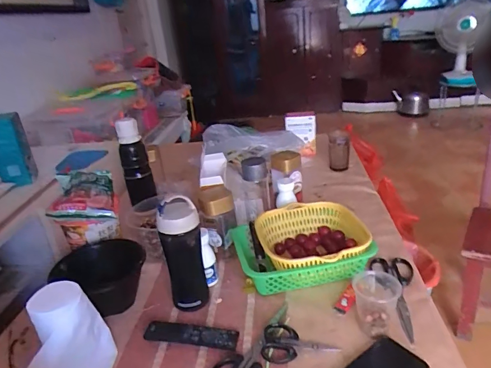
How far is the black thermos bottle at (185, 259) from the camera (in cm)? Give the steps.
Endpoints: (174, 194), (190, 311)
True size ≈ 19.9 cm
Size in pixels = sqrt((190 - 174)^2 + (311 - 194)^2) = 118 px
Focal length ≈ 380 px
Depth = focal length * true size / size in pixels = 380 * 19.9 / 118 = 64.1 cm
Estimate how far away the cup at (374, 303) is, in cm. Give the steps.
Endpoints: (375, 270), (375, 336)
True size ≈ 10.2 cm
Size in pixels = 336 - 270 = 66 px
Depth = focal length * true size / size in pixels = 380 * 10.2 / 66 = 58.7 cm
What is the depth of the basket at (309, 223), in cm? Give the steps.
Endpoints: (260, 242), (365, 225)
True size ≈ 21.0 cm
Size in pixels = sqrt((365 - 260)^2 + (242 - 225)^2) = 106 px
Depth = focal length * true size / size in pixels = 380 * 21.0 / 106 = 75.3 cm
